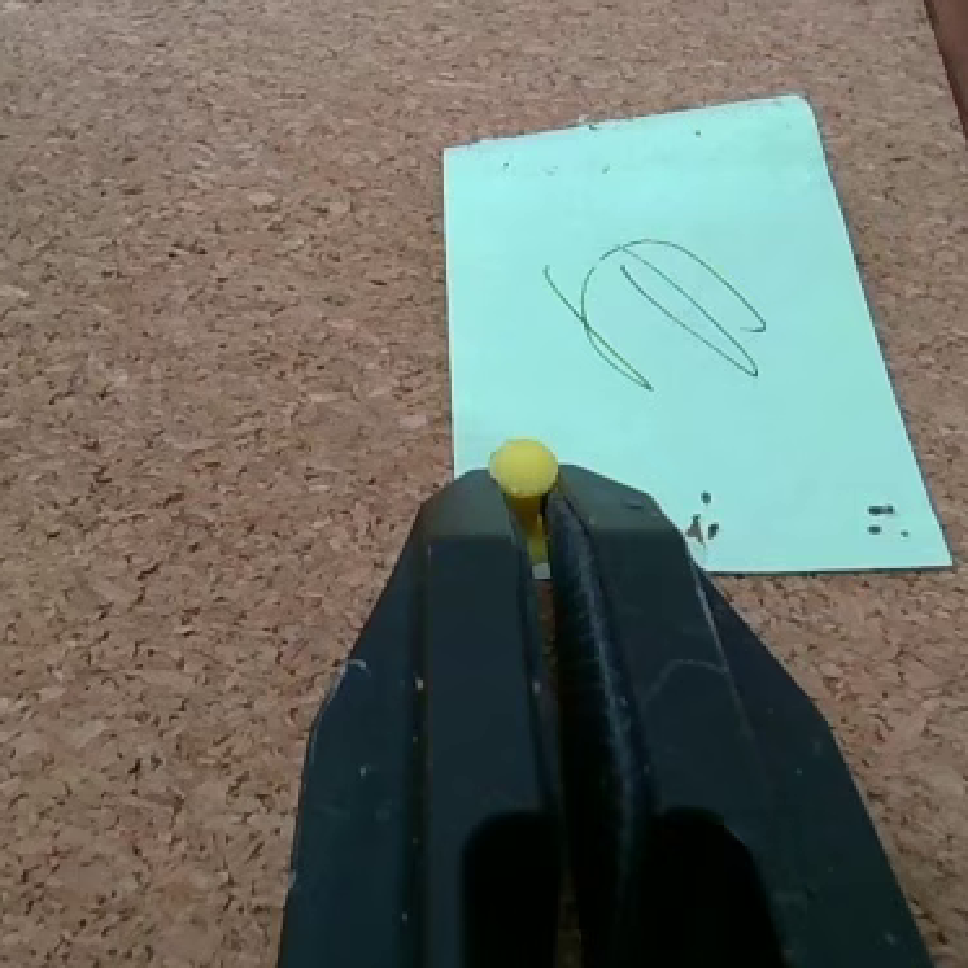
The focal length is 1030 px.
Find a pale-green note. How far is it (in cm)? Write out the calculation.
Location: (681, 333)
Opposite edges: (448, 391), (875, 330)
Size in the image = sqrt((875 - 448)^2 + (391 - 330)^2) = 431 px
Actual size: about 5.2 cm
Depth = focal length * actual size / size in the image = 1030 * 5.2 / 431 = 12.4 cm
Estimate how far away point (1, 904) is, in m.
0.083
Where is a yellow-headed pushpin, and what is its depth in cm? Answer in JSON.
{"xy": [525, 471], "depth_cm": 9.6}
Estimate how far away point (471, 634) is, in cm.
7.1
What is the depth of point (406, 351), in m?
0.122
